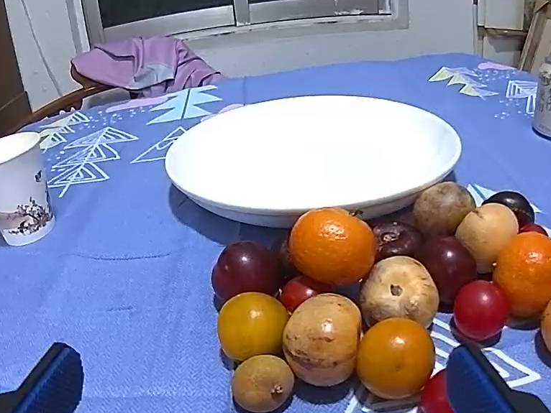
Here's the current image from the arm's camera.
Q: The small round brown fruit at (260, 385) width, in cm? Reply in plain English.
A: For the small round brown fruit at (260, 385), the width is 2.8 cm.
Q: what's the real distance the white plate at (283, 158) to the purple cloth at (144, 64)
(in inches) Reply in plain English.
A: The actual distance between the white plate at (283, 158) and the purple cloth at (144, 64) is close to 35.0 in.
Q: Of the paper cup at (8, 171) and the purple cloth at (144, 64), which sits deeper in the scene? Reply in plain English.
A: Between the paper cup at (8, 171) and the purple cloth at (144, 64), the one lying at greater depth is the purple cloth.
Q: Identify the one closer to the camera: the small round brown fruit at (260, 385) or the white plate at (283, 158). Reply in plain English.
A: Of the white plate at (283, 158) and the small round brown fruit at (260, 385), the one nearer the lens is the small round brown fruit.
